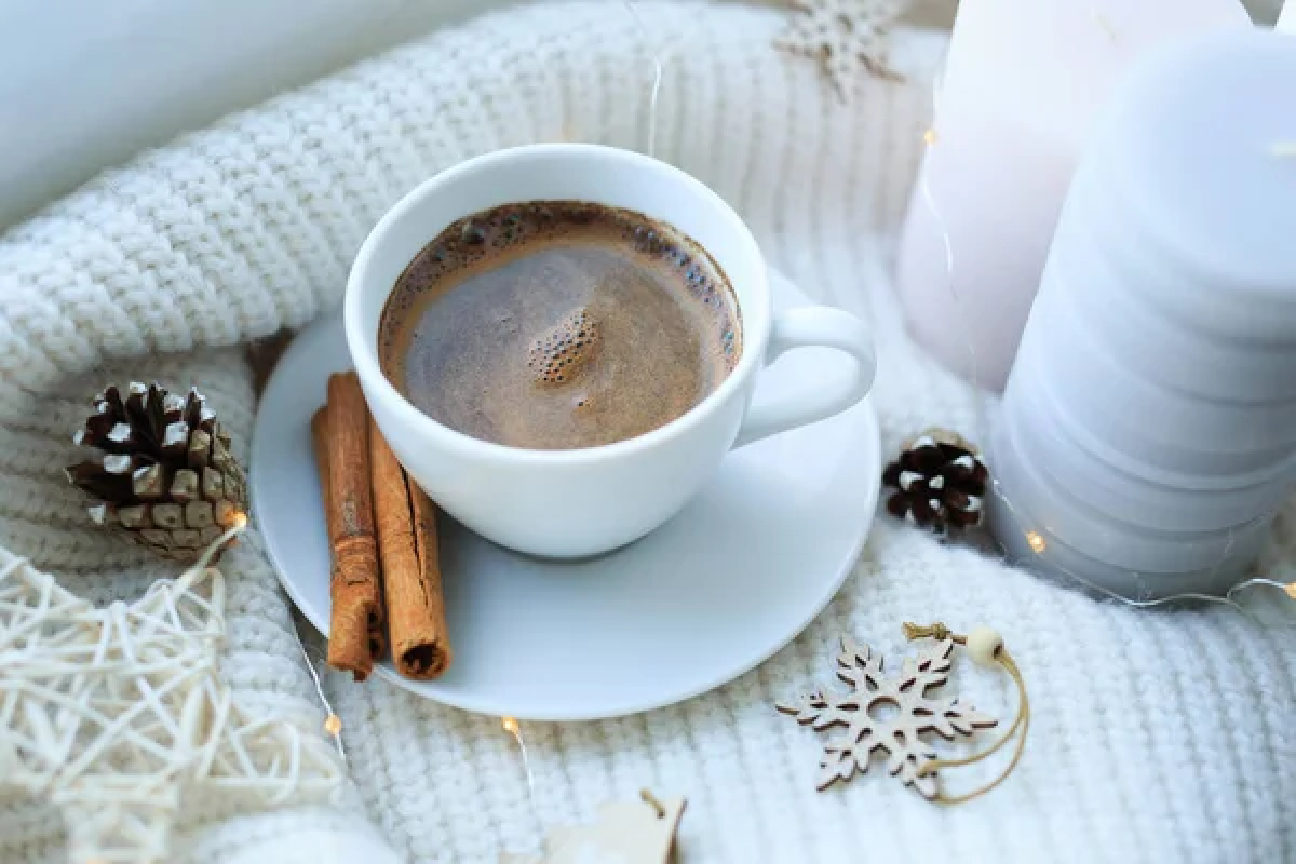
The true width of the white ceramic cup is 0.092 meters.
The real-world width of the pine cone near <160, 469> is close to 0.041 meters.
The estimate for the length of the wooden snowflake ornament near <886, 716> is 0.049 meters.
